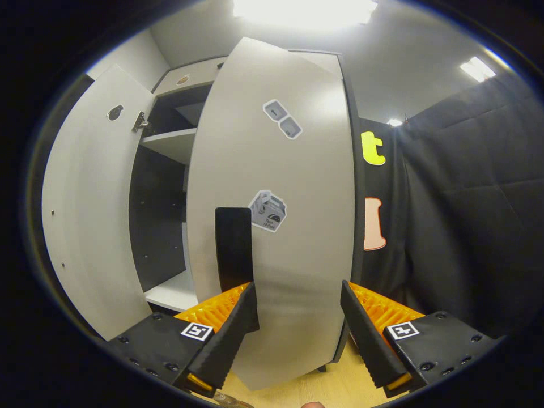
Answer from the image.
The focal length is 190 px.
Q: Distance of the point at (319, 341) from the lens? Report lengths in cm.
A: Estimated at 25.7 centimeters.
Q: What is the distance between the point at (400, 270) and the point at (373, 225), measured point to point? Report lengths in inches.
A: Around 14.2 inches, point to point.
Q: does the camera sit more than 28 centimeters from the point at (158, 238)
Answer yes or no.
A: yes
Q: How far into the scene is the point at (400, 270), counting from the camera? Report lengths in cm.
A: 76.3 centimeters or so.
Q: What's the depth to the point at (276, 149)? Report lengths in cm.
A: 26.9 centimeters.
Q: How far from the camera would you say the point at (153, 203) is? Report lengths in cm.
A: I'd say 43.9 centimeters.
